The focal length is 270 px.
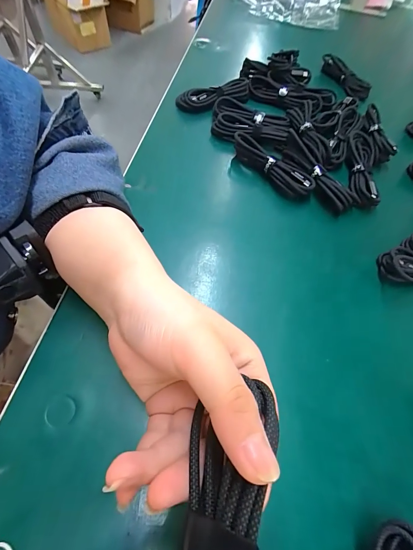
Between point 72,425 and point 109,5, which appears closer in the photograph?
point 72,425

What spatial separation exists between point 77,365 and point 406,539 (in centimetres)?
23.5

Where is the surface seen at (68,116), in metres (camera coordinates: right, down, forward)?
(-0.120, -0.138, 0.237)

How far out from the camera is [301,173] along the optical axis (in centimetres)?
32.3

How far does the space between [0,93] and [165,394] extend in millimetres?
228

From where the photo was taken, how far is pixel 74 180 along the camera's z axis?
207 mm

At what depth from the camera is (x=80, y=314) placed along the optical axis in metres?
0.227

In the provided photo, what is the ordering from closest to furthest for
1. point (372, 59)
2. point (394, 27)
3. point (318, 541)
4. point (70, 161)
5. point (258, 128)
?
point (318, 541)
point (70, 161)
point (258, 128)
point (394, 27)
point (372, 59)

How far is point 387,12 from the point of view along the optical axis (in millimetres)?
725

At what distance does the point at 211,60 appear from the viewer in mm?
514

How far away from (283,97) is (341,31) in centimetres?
57.8

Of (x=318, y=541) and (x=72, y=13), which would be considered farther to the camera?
(x=72, y=13)

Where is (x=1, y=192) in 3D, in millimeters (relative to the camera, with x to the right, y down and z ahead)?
(-136, -55, 180)

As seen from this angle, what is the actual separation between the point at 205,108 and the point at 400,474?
1.523 ft

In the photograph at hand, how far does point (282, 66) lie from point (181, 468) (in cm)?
54.4

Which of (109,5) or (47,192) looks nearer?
(47,192)

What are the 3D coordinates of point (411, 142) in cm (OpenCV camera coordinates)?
(32.6, -21.1, 43.4)

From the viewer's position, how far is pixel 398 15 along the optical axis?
759 millimetres

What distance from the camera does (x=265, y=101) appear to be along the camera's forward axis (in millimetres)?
427

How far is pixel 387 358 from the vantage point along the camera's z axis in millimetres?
242

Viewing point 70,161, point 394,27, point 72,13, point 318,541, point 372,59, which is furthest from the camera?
point 72,13

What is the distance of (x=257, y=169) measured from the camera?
34.1 centimetres
